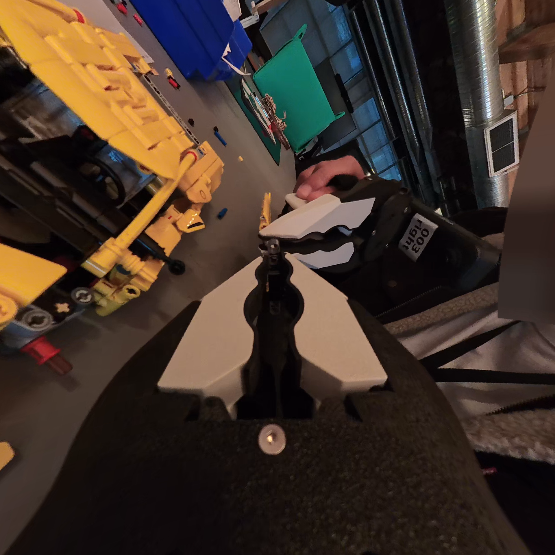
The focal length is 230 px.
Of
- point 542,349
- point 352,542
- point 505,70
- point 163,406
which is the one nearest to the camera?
point 352,542

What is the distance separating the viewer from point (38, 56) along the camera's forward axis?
72 mm

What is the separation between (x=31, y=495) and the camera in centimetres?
7.7

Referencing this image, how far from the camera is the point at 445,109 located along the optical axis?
3887 millimetres

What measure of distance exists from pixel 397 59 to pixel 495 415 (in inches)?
241.33

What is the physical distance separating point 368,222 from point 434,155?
229.92 inches

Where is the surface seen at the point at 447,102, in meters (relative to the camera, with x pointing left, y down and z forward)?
(-2.769, -2.849, 3.790)

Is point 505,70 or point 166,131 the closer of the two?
point 166,131

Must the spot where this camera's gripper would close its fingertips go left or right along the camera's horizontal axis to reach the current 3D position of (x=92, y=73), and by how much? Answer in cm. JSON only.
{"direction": "left", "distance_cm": 7.1}

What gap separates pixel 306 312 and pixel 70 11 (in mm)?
154

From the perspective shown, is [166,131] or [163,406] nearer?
[163,406]

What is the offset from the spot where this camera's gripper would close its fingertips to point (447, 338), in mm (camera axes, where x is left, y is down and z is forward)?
(-226, 95, 156)

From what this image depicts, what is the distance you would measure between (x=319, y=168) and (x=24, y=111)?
196 mm

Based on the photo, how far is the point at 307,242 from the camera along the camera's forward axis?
0.19 meters

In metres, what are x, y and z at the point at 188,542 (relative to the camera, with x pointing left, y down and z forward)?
(0.014, 0.043, 0.038)

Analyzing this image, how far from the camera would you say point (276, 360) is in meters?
0.20

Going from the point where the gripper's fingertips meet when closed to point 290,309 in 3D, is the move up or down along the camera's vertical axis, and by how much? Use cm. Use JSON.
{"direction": "down", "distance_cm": 3.0}

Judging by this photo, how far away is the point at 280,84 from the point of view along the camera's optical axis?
43.91 inches

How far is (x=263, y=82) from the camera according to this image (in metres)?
1.13

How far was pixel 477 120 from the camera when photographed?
296.1cm

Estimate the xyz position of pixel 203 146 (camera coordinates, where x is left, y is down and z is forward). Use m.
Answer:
(0.064, -0.115, 0.203)

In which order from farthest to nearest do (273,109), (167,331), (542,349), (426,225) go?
(273,109)
(542,349)
(426,225)
(167,331)

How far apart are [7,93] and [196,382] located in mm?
146

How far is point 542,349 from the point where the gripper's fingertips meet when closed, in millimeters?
323

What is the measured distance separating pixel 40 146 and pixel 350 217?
7.07 inches

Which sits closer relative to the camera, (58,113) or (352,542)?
(352,542)

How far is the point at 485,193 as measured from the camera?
349.5 centimetres
